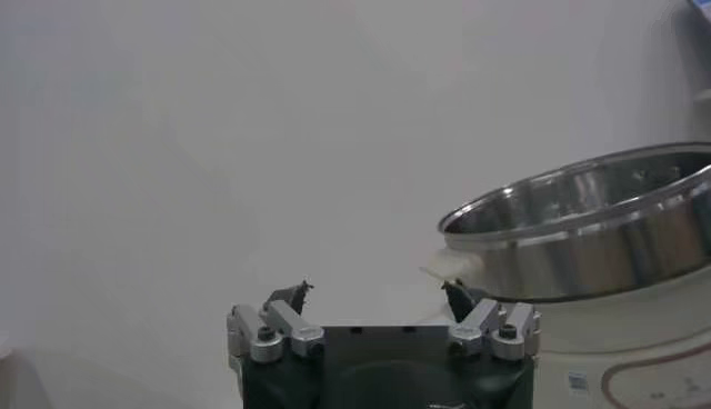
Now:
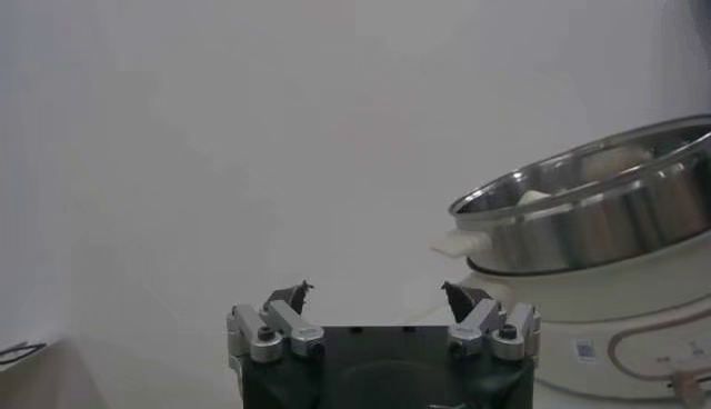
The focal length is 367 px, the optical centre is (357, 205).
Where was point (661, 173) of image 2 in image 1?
[660, 205]
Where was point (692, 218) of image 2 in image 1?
[691, 253]
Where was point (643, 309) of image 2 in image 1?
[638, 343]
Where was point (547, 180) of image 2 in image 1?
[538, 198]
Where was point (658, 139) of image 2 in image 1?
[652, 161]
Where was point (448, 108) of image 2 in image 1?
[438, 118]
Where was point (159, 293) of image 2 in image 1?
[131, 303]
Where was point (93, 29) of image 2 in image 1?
[66, 20]
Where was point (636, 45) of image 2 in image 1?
[624, 61]
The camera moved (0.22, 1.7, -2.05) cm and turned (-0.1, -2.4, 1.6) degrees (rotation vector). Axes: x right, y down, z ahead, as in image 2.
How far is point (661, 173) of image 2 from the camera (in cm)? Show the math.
In image 1: (660, 205)
Lens distortion: small
Without the rotation = (660, 205) rotated by (0.1, 2.4, -1.6) degrees = (687, 195)
Shift in x = 687 - 661 = 26 px
Pixels from centre = 687 - 357 = 330 px
Depth = (focal length * move right - pixels from centre * move ahead) / shift = (367 * 0.22 - 330 * (-2.05)) / 26 = (80.74 - (-676.5)) / 26 = 757.24 / 26 = 29.1 cm
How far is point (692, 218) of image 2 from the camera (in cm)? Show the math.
In image 1: (691, 253)
Lens distortion: small
Without the rotation = (691, 253) rotated by (0.1, 2.4, -1.6) degrees = (721, 244)
Shift in x = 721 - 692 = 29 px
Pixels from centre = 721 - 357 = 364 px
Depth = (focal length * move right - pixels from centre * move ahead) / shift = (367 * 0.22 - 364 * (-2.05)) / 29 = (80.74 - (-746.2)) / 29 = 826.94 / 29 = 28.5 cm
